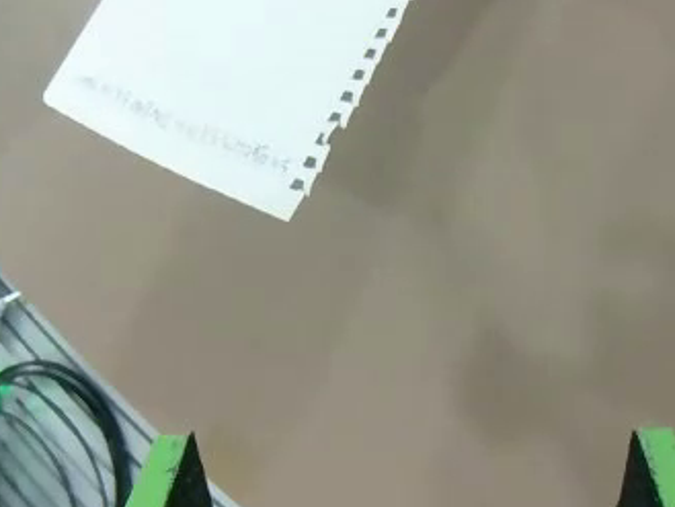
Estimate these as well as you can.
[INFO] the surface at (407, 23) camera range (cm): 43.4
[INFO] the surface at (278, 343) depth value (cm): 45.7
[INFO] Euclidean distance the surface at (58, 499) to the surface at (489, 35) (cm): 61.5
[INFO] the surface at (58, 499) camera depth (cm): 71.3
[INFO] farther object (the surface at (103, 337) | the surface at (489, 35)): surface at (103, 337)
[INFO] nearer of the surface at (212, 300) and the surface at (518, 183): surface at (518, 183)
